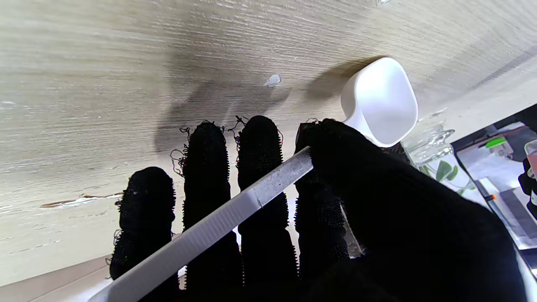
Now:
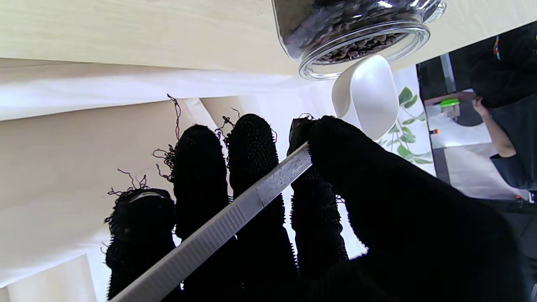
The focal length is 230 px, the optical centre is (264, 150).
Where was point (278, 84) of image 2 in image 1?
hidden
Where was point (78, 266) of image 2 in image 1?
out of view
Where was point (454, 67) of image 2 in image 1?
hidden
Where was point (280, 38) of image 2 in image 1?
hidden
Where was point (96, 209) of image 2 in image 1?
out of view
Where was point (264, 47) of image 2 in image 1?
hidden
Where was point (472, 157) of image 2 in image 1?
out of view
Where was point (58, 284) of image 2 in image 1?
out of view
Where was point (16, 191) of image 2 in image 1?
out of view
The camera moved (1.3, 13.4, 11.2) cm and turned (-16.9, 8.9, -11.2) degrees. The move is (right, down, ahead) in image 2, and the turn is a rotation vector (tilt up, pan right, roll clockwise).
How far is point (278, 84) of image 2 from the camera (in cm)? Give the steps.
Match in image 1: hidden, so can't triangulate
Estimated depth ≈ 61.5 cm
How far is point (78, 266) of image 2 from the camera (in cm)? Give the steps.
Match in image 1: out of view, so can't triangulate
Estimated depth ≈ 31.4 cm
